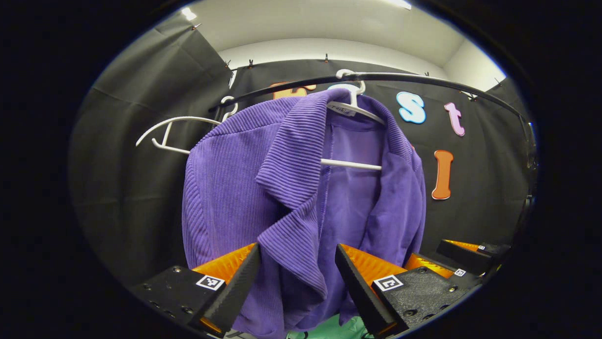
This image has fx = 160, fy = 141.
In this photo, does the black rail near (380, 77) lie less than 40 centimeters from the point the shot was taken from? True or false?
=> true
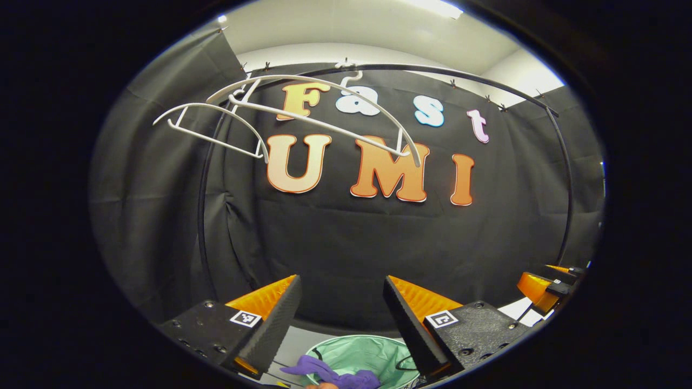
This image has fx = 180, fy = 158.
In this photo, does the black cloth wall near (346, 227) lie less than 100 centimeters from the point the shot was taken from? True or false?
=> true
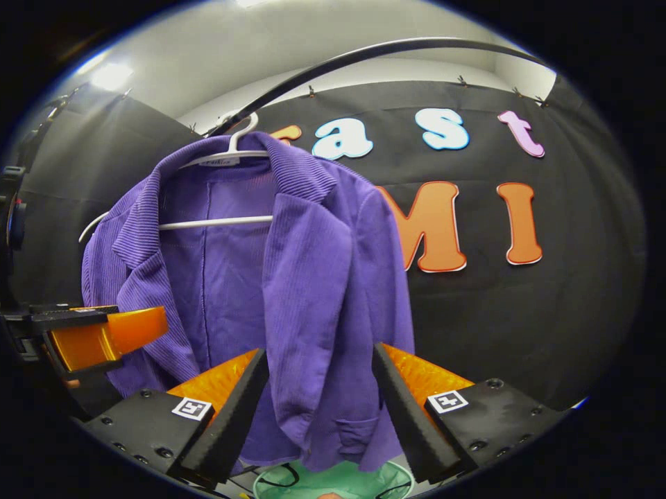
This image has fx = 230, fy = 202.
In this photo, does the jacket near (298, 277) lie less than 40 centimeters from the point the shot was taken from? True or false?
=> true
